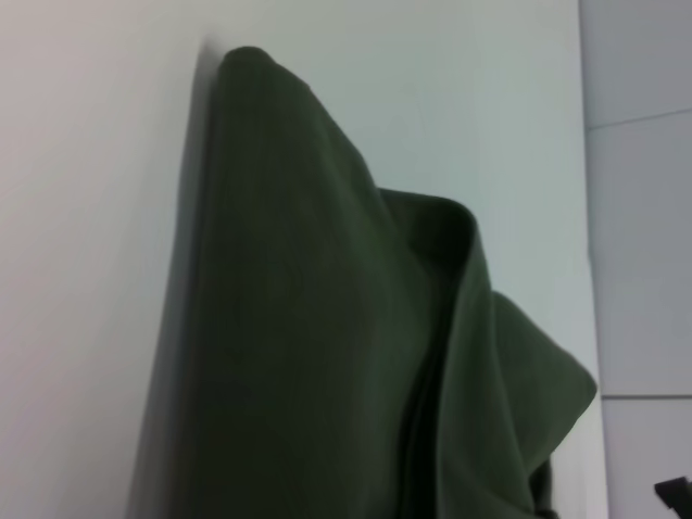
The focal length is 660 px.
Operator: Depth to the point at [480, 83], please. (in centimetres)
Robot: approximately 48.8 cm
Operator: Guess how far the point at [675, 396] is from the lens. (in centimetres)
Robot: approximately 77.6 cm
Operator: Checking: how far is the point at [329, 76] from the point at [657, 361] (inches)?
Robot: approximately 26.4 in
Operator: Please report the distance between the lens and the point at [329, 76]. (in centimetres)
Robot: approximately 27.8 cm
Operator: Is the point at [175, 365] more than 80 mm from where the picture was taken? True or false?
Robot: true
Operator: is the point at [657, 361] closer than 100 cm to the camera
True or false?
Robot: true
